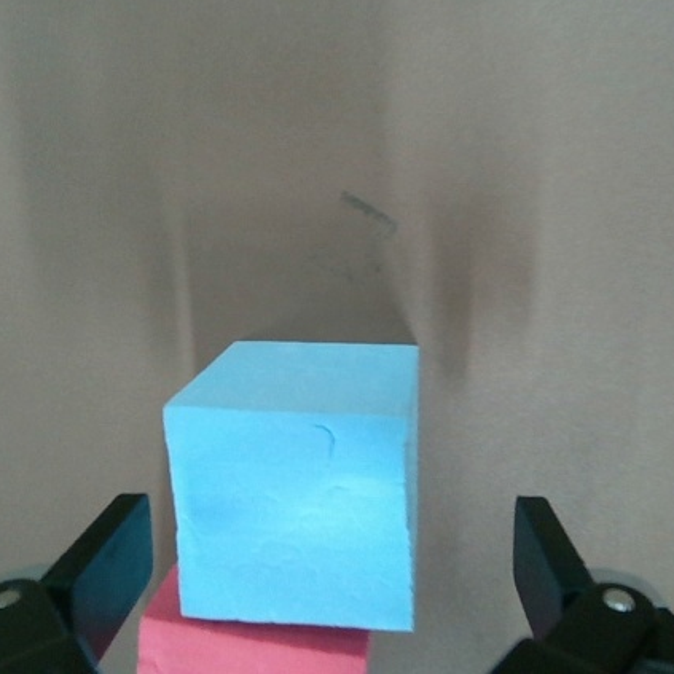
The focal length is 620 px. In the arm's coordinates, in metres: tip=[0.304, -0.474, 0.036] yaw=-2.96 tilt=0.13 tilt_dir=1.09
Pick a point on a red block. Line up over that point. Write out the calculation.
Red block: pixel (255, 650)
Spot straight below the gripper: (332, 531)
Offset right in the image: about -0.016 m
Offset up in the image: about -0.019 m
Image right, in the arm's axes = (cos(yaw), sin(yaw)) = (cos(-2.96), sin(-2.96)) = (-0.984, -0.181)
Image up, in the arm's axes = (-sin(yaw), cos(yaw)) = (0.181, -0.984)
Move = offset right * image right + offset up * image up = -0.016 * (-0.984, -0.181) + (-0.019) * (0.181, -0.984) = (0.012, 0.022) m
New position = tip + move = (0.304, -0.474) + (0.012, 0.022) = (0.316, -0.452) m
Distance to move = sqrt(0.012^2 + 0.022^2) = 0.025 m
Lined up before moving (within 0.02 m)? 0.025 >= 0.02, so no
